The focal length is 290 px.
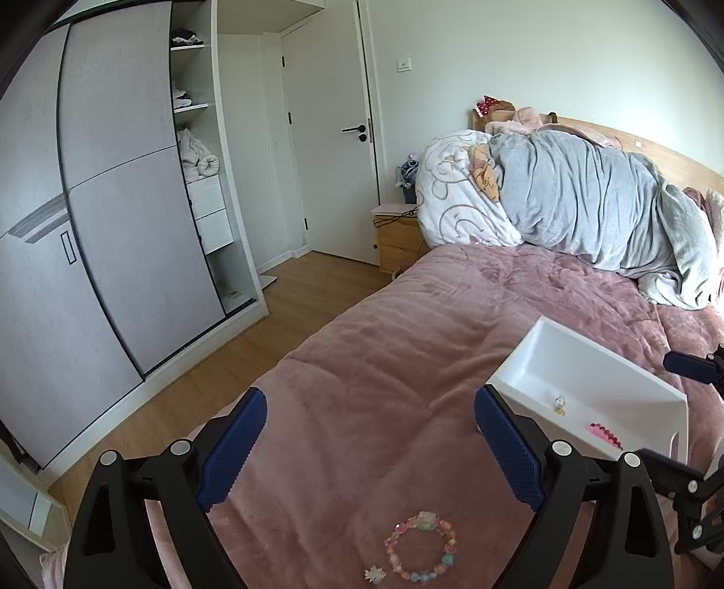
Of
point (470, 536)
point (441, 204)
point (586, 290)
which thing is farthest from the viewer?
point (441, 204)

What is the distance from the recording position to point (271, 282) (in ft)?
6.77

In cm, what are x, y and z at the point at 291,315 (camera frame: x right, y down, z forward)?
(-42.2, 12.6, 168.0)

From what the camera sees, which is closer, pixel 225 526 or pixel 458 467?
pixel 225 526

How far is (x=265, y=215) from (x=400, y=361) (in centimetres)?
210.6

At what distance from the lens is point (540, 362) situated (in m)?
0.37

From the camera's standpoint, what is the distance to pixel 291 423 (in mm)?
323

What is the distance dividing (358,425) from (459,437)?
0.418 feet

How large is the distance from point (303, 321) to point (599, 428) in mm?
1509

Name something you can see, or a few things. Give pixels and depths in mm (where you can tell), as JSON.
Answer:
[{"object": "small star charm", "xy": [375, 575]}, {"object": "pastel multicolour bracelet", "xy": [423, 547]}, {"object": "tray", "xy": [518, 364]}, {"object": "door", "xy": [337, 132], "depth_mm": 1769}, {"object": "grey duvet", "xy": [597, 210], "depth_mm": 613}, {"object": "white pillow", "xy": [458, 201], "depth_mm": 792}]

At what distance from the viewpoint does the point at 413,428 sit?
322mm

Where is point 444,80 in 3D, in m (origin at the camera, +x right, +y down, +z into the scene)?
(0.446, -1.201, 1.208)

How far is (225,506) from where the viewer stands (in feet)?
0.74

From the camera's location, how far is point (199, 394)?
1156 millimetres

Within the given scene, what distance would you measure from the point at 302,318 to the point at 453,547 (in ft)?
5.01

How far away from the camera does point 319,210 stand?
7.458 ft

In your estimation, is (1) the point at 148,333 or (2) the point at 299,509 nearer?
(2) the point at 299,509

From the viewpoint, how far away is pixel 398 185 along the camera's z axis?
1612 mm
